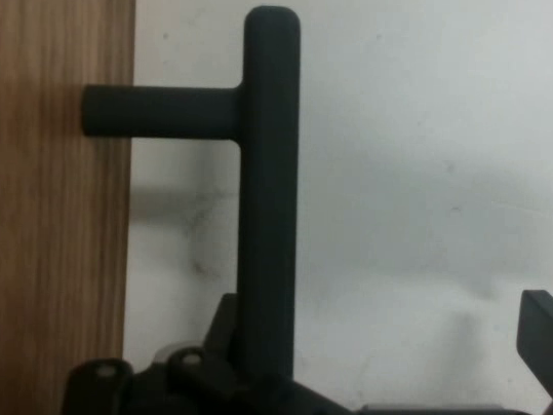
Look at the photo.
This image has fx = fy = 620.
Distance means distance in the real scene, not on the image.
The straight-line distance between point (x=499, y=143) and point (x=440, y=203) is 31 millimetres.
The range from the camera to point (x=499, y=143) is 230 millimetres.
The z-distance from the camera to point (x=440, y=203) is 230 millimetres.
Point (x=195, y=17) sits 232 millimetres from the camera.
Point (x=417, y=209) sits 230 millimetres from the camera.
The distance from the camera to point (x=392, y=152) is 231 millimetres.
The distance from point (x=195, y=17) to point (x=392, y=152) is 89 millimetres.
